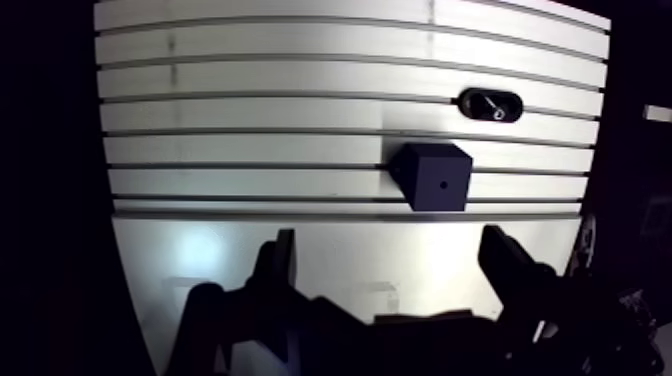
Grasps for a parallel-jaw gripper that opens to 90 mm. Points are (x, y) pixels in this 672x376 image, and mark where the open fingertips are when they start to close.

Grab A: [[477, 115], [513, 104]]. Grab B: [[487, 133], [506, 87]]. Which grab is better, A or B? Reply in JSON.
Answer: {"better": "B", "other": "slips"}

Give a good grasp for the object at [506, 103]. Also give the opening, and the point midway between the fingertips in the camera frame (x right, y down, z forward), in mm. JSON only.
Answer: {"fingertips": [[495, 88], [495, 130]], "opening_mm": 61, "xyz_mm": [244, -115, 490]}

